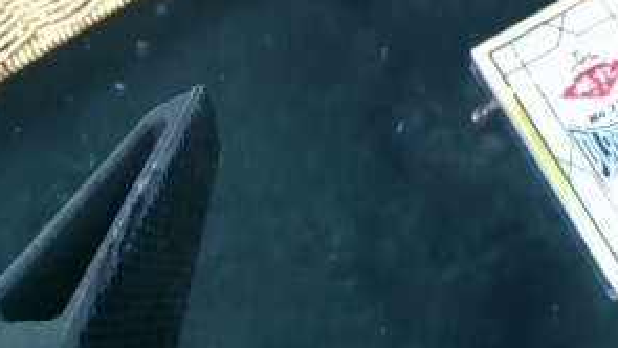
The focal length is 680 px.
Range to point (28, 126)? [millimetres] Roughly 274 mm
Between point (602, 200) and point (3, 68), which is further from where the shot was taken? Point (3, 68)
Give the depth of point (256, 250) relative to the camera. [millimetres] Roughly 248 mm
How long would a straight line from point (443, 156) to point (28, 126) be? [millimetres] Roughly 158 mm
What's the straight distance from point (197, 334) over to point (3, 68)? [millimetres] Roughly 125 mm
I'm wondering how far point (256, 250) is from point (256, 281). [millimetres] Roughly 11 mm
What depth does the camera see point (443, 156) at? [millimetres] Roughly 240 mm
I want to know how far point (256, 281) is from the camera. [millimetres] Roughly 246 mm
